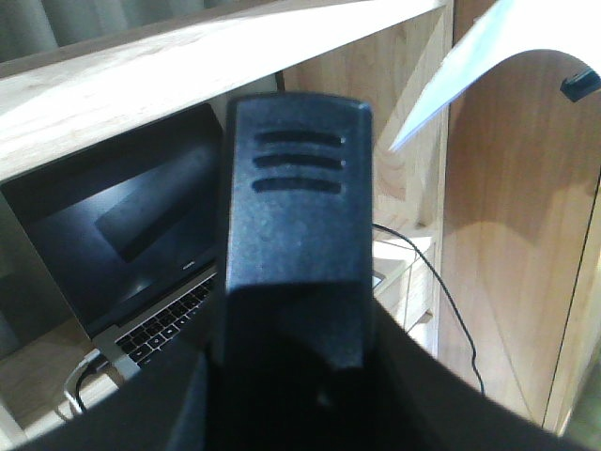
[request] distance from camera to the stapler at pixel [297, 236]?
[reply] 9.3 cm
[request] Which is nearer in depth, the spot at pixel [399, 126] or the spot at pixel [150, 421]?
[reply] the spot at pixel [150, 421]
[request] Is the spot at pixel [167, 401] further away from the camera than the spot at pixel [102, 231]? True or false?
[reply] false
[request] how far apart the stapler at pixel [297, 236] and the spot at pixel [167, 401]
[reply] 3.7 cm
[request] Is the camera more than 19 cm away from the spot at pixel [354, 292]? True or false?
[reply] false
